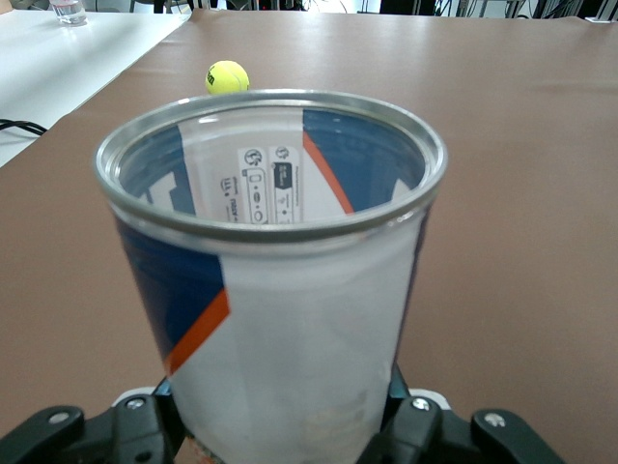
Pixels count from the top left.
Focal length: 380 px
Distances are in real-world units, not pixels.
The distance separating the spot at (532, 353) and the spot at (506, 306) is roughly 4 cm.
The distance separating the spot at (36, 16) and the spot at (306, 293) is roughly 143 cm.
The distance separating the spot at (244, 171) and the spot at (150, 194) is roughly 4 cm.
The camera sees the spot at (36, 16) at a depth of 108 cm.
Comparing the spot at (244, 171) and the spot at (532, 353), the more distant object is the spot at (532, 353).
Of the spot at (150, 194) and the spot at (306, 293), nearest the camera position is the spot at (306, 293).
